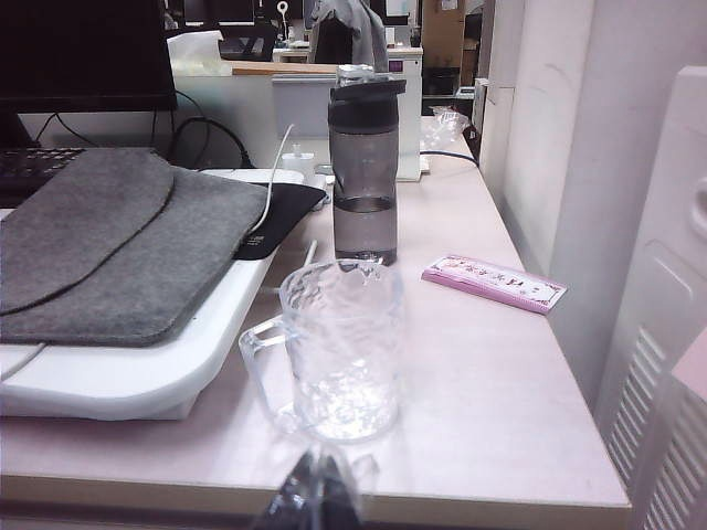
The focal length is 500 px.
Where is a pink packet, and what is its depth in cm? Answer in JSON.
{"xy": [495, 284], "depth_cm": 49.2}
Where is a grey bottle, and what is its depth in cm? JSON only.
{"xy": [366, 166], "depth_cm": 49.5}
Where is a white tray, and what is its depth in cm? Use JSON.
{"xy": [133, 381], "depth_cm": 29.6}
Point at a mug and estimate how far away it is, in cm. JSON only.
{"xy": [336, 351], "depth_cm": 29.7}
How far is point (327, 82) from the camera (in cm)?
76.5
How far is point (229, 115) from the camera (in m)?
0.797
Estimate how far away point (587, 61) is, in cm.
46.3
